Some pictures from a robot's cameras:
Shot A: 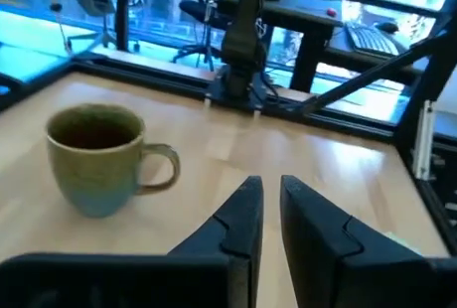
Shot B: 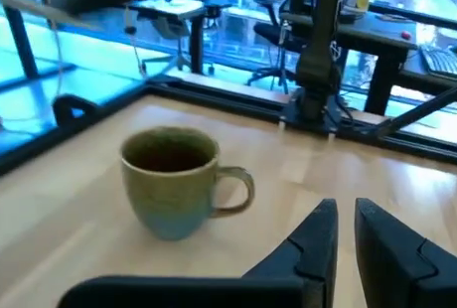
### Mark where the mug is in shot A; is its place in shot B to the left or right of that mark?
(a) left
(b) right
b

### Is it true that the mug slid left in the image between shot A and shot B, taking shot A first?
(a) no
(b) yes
a

